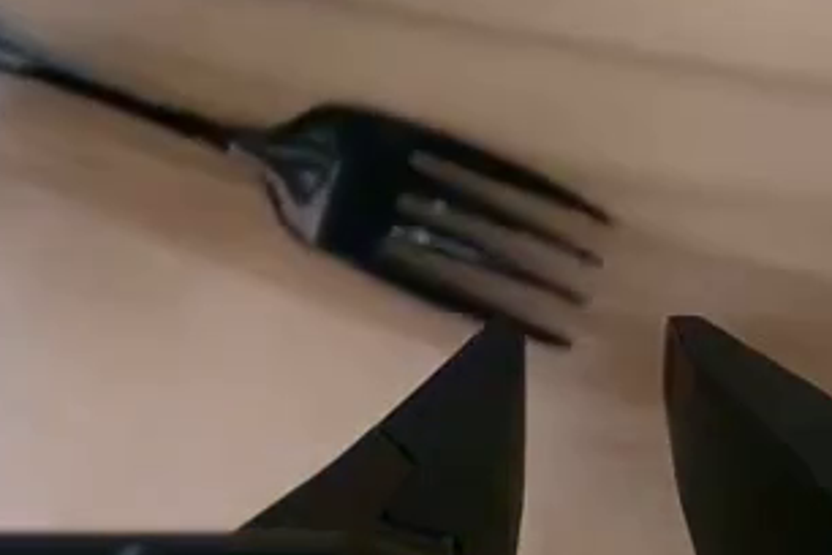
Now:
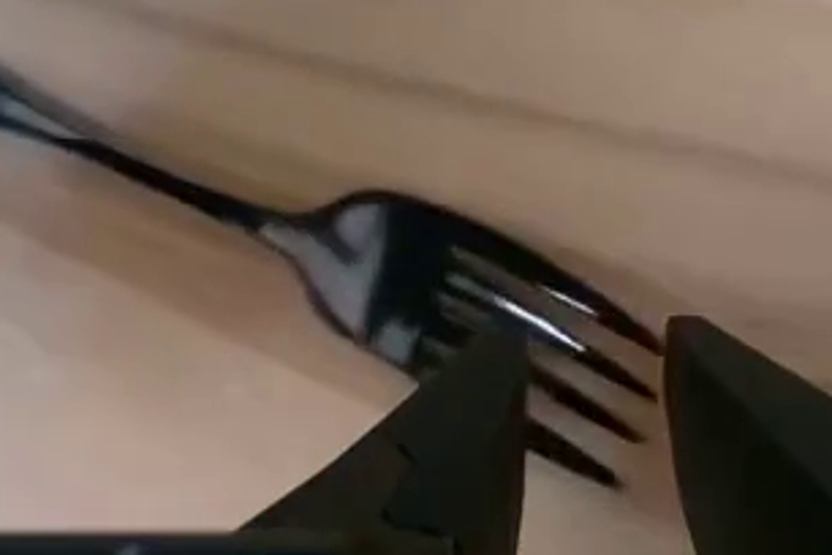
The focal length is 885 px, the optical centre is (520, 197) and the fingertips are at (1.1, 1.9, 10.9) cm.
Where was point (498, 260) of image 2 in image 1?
[457, 165]
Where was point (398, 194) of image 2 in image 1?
[358, 108]
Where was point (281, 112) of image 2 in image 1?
[244, 34]
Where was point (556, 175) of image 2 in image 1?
[512, 82]
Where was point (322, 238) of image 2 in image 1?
[286, 152]
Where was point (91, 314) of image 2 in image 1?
[50, 238]
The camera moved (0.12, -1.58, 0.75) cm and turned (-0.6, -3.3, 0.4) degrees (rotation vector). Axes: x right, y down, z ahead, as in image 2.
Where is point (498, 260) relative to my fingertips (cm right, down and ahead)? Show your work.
In image 1: (457, 165)
Lens distortion: small
With the camera's turn undone = (457, 165) rotated by (0.6, 3.3, -0.4) degrees = (508, 156)
Shift in y = 156 - 260 = -104 px
Pixels from centre = 156 - 197 = -41 px
Depth = (focal length × move down - pixels from centre × move ahead) / shift = (885 × (-1.58) - (-41) × 0.75) / (-104) = (-1398.3 - (-30.75)) / (-104) = -1367.55 / (-104) = 13.1 cm
Right of the camera = (x - centre x) × depth / focal length = (498 - 520) × 13.1 / 885 = -0.3 cm
Down from the camera = (y - centre y) × depth / focal length = (260 - 197) × 13.1 / 885 = 0.9 cm
Offset = (right, down, depth) - fingertips = (-0.3, 0.9, 13.1) - (1.1, 1.9, 10.9) = (-1.4, -1.0, 2.2) cm
Between the fingers? no
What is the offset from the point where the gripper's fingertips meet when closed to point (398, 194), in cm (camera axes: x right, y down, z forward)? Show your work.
In image 1: (358, 108)
Lens distortion: small
With the camera's turn undone = (358, 108) rotated by (0.6, 3.3, -0.4) degrees = (409, 100)
Shift in y = 100 - 194 = -94 px
Pixels from centre = 100 - 197 = -97 px
Depth = (focal length × move down - pixels from centre × move ahead) / shift = (885 × (-1.58) - (-97) × 0.75) / (-94) = (-1398.3 - (-72.75)) / (-94) = -1325.55 / (-94) = 14.1 cm
Right of the camera = (x - centre x) × depth / focal length = (398 - 520) × 14.1 / 885 = -1.9 cm
Down from the camera = (y - centre y) × depth / focal length = (194 - 197) × 14.1 / 885 = 0.0 cm
Offset = (right, down, depth) - fingertips = (-1.9, 0.0, 14.1) - (1.1, 1.9, 10.9) = (-3.0, -1.9, 3.2) cm
Between the fingers? no
